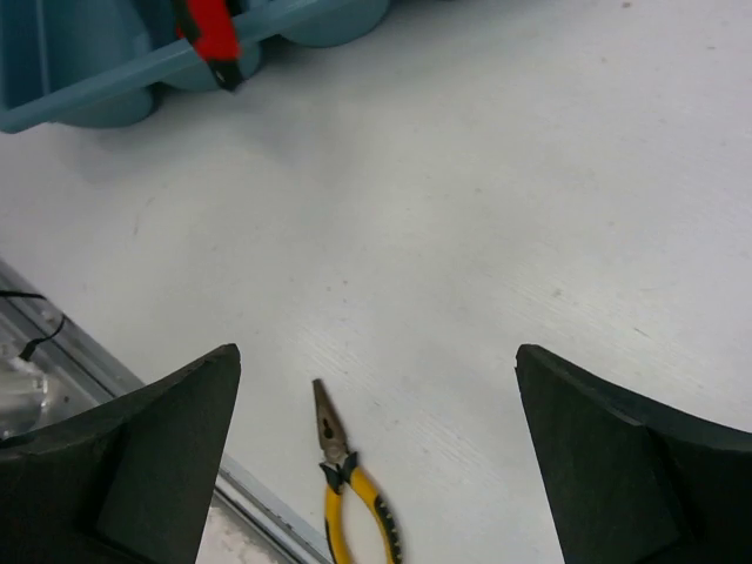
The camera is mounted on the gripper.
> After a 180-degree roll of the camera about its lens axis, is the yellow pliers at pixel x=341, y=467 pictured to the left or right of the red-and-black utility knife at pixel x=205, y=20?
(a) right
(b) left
(b) left
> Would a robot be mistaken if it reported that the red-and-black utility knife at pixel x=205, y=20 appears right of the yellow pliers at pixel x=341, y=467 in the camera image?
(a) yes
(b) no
(a) yes
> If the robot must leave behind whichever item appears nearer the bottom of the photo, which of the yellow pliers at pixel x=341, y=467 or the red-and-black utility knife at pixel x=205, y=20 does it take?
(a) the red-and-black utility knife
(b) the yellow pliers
(a) the red-and-black utility knife
